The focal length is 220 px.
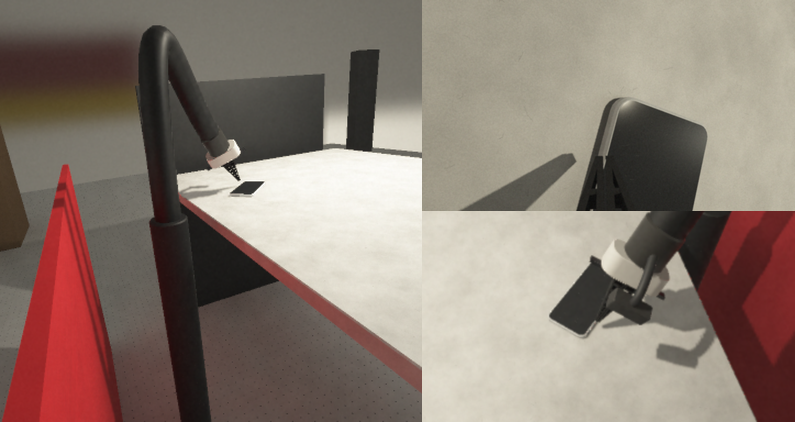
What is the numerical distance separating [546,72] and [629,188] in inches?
3.02

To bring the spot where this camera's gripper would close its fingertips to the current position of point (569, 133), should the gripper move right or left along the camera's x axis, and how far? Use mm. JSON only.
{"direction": "left", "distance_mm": 18}

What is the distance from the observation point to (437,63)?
89mm

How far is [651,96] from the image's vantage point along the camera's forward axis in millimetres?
137

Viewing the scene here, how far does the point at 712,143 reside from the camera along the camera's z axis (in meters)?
0.16

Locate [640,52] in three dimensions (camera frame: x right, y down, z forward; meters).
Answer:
(0.020, -0.033, 0.133)

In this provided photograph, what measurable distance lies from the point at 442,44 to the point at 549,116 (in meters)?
0.05

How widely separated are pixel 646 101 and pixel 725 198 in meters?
0.11

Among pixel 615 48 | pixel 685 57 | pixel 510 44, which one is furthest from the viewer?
pixel 685 57

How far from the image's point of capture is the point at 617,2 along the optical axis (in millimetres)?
126

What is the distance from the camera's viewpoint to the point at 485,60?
96 millimetres

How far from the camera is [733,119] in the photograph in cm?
17.3

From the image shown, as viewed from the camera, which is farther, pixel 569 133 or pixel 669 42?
pixel 669 42

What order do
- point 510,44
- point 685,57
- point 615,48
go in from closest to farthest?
1. point 510,44
2. point 615,48
3. point 685,57

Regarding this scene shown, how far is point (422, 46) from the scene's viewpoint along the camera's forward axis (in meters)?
0.09

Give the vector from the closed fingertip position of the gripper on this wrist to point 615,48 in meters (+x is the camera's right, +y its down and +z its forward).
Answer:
(0.006, -0.059, 0.024)

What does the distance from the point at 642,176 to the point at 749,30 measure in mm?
154

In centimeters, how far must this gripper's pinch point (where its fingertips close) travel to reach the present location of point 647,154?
3.5

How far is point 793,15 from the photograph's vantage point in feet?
0.70

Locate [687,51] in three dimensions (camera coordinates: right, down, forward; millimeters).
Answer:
(55, -37, 151)

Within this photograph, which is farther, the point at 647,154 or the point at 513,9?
the point at 647,154

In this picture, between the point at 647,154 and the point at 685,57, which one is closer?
the point at 647,154

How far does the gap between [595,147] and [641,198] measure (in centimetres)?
4.0

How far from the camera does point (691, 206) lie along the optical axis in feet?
0.47

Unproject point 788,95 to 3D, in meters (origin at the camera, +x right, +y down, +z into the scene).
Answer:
(0.174, -0.009, 0.210)

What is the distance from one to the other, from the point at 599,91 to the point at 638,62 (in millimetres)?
32
